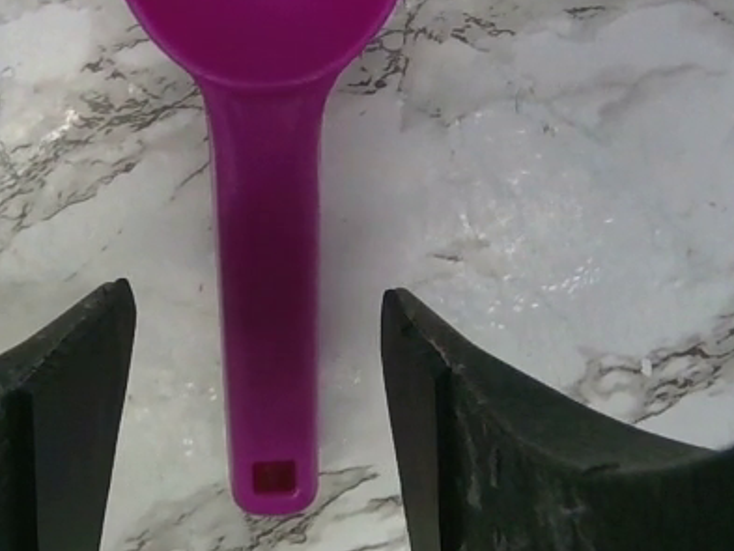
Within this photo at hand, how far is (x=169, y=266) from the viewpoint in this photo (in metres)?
0.188

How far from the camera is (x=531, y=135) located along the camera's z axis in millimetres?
187

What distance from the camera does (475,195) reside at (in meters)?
0.190

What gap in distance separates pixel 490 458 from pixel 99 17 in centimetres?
14.4

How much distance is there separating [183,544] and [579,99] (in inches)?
6.44

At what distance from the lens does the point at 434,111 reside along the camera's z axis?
0.183 m

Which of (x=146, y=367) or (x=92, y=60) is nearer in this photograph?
(x=92, y=60)

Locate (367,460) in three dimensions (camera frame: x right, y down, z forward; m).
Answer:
(-0.001, 0.051, 0.210)

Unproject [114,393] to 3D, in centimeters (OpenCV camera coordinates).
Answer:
(-4.7, 2.2, 13.4)

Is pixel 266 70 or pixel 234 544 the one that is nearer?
pixel 266 70

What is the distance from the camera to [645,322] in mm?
205

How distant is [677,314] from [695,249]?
0.018 meters

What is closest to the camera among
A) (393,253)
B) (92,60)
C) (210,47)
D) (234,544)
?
(210,47)

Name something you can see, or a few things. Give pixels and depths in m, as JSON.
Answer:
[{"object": "table", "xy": [650, 135], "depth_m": 0.189}]

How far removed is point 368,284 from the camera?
0.195 metres

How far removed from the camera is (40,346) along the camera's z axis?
10.7 cm

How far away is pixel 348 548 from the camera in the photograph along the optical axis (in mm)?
218

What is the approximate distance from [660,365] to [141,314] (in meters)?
0.140
